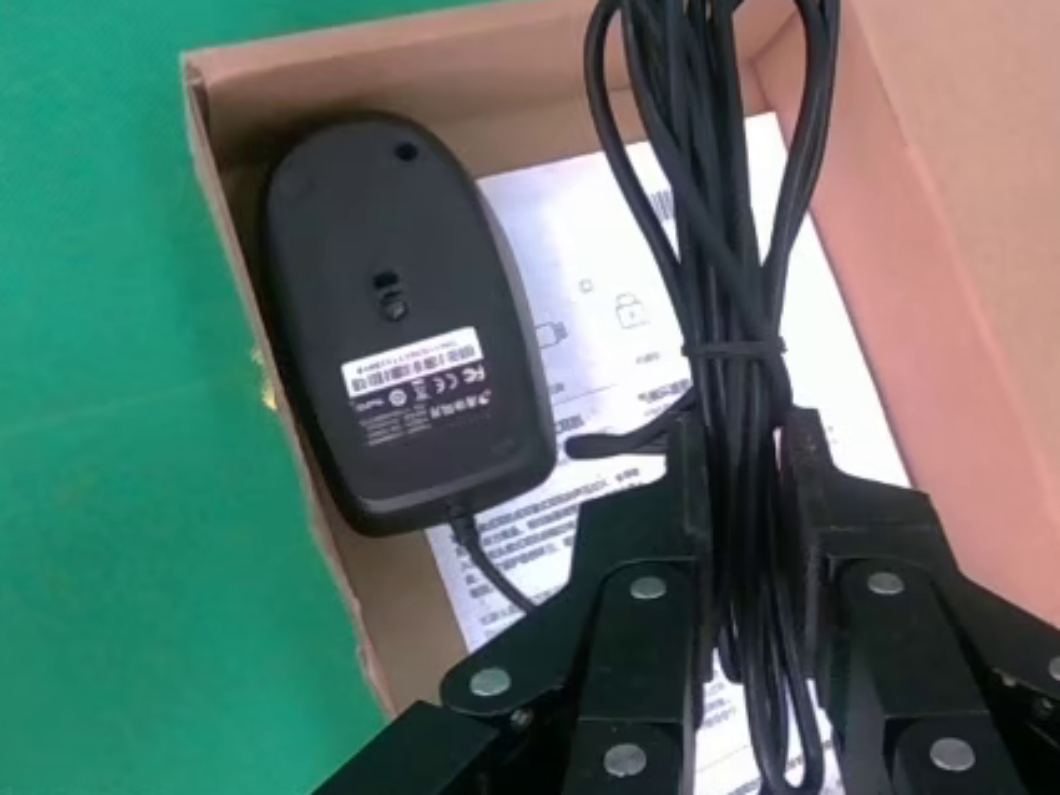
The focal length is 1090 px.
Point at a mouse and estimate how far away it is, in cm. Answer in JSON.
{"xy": [400, 330], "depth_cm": 25.6}
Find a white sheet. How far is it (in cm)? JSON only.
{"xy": [609, 242], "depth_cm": 32.1}
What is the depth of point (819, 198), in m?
0.341
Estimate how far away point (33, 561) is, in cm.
25.0
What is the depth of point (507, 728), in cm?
9.6
